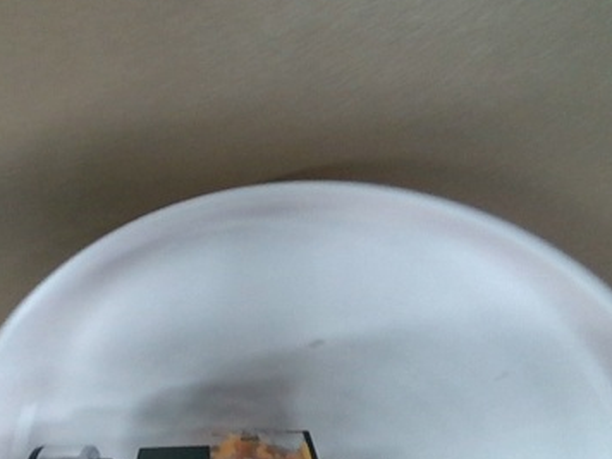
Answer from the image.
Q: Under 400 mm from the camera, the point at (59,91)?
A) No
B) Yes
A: B
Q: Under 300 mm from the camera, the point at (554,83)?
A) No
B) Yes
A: B
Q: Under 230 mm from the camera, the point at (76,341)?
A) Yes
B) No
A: A
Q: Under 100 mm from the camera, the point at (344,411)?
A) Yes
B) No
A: B
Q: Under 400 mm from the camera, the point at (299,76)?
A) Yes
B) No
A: A
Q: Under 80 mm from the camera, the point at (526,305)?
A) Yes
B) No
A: B
